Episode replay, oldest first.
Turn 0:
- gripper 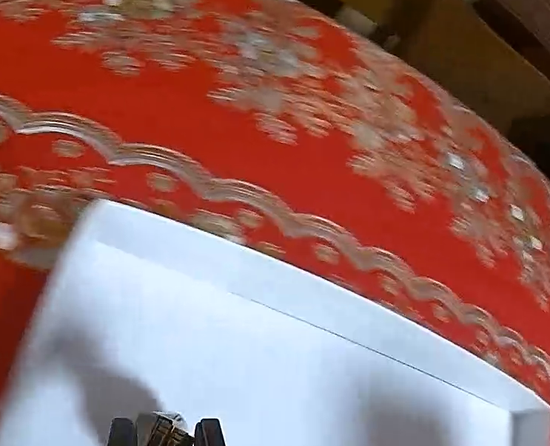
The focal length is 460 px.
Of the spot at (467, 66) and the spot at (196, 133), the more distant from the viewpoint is the spot at (467, 66).
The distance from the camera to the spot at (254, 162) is 270 mm.
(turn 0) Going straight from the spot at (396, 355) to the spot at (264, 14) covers 284 mm.
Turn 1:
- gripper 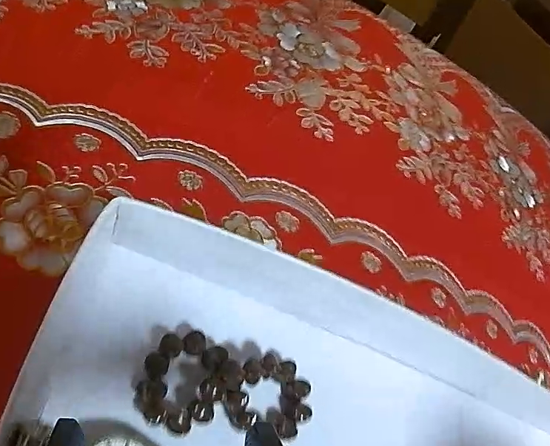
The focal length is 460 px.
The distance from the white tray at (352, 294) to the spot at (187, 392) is 76 mm.
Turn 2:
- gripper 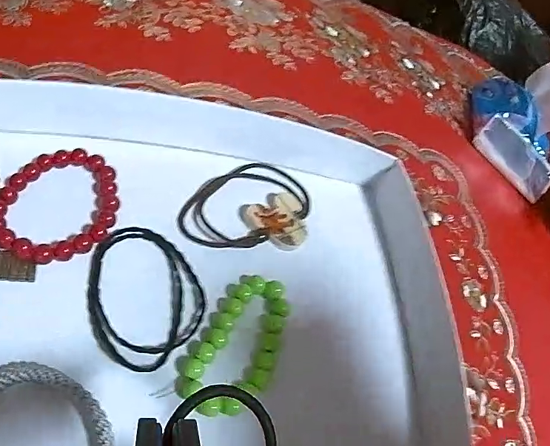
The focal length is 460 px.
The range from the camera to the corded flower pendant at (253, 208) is 247 mm.
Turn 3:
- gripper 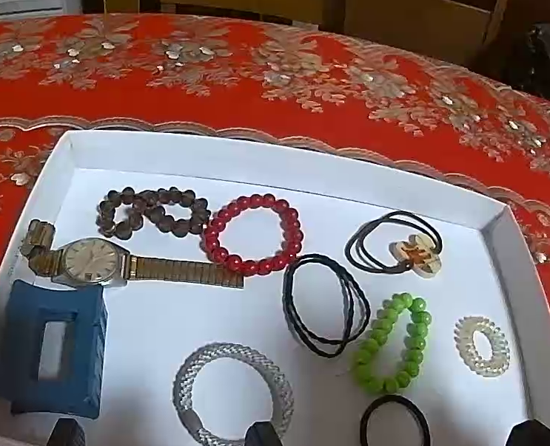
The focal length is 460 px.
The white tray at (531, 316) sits 288 mm from the camera.
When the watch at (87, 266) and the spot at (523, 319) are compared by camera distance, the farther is the spot at (523, 319).
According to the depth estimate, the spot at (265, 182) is 324 mm from the camera.
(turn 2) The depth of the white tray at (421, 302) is 260 mm.
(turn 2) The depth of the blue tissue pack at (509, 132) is 432 mm.
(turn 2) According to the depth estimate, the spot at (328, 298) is 245 mm from the camera.
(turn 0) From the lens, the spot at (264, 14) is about 362 mm away.
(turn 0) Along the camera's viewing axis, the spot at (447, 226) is 347 mm out.
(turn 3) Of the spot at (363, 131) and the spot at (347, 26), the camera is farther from the spot at (347, 26).
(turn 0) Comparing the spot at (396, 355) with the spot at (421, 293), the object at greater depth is the spot at (421, 293).
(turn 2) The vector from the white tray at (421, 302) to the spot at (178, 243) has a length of 145 mm.
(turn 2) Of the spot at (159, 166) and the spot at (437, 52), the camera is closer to the spot at (159, 166).
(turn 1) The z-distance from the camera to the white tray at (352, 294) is 182 mm.
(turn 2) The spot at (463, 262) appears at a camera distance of 332 mm.
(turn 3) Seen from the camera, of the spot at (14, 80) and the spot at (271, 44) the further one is the spot at (271, 44).
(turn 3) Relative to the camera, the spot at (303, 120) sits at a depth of 400 mm.
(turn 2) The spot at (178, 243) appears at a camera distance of 219 mm.
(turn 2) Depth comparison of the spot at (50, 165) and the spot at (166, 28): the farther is the spot at (166, 28).
